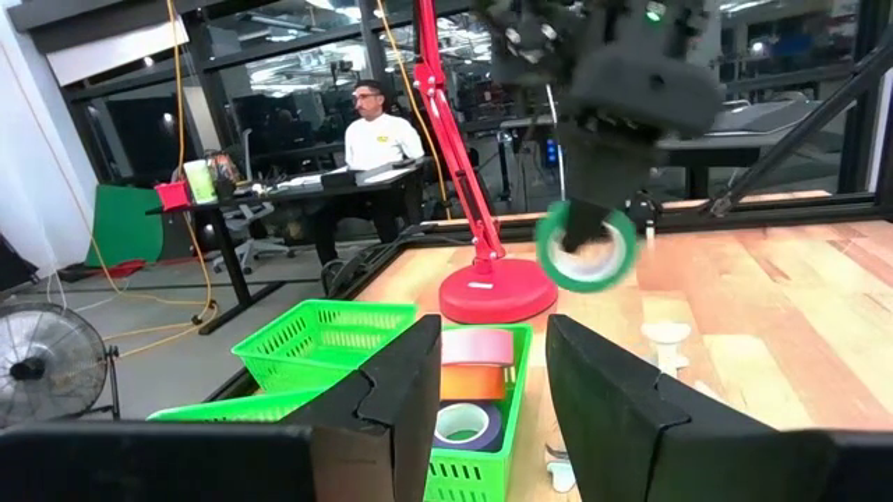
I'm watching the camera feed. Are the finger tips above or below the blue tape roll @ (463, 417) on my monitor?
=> Above.
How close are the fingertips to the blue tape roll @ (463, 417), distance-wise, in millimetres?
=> 249 mm.
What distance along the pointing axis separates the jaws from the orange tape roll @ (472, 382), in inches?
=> 8.0 in.
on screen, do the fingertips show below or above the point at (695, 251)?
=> Below.
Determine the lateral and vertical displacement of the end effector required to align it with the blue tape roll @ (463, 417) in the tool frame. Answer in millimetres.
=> Left: 1 mm, down: 174 mm.
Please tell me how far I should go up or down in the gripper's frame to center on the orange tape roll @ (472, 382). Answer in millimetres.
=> Down: 160 mm.
